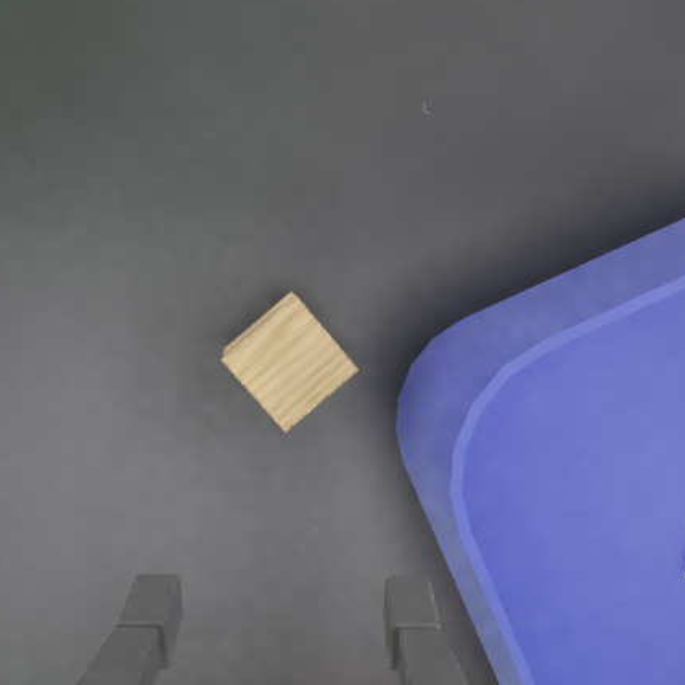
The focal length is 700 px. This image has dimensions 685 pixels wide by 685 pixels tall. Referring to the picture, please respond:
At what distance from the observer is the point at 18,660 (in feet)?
0.975

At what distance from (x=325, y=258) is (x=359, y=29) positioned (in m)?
0.092

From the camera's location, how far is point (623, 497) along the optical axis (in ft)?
1.059

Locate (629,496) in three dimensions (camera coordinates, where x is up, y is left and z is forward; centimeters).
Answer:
(-7.1, -13.2, 32.3)

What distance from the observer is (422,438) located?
26.3cm

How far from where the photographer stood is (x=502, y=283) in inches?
12.06

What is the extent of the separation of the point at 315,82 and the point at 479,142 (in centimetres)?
7.2

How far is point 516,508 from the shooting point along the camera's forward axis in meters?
0.316

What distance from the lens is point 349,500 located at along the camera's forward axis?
309mm

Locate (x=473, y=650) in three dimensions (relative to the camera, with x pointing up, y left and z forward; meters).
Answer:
(-0.144, -0.061, 0.325)

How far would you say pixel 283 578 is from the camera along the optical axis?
0.309 meters

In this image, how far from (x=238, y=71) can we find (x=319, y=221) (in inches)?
2.61

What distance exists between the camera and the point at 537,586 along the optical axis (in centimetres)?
32.2

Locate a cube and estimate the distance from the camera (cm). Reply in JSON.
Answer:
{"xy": [288, 362], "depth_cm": 26.1}
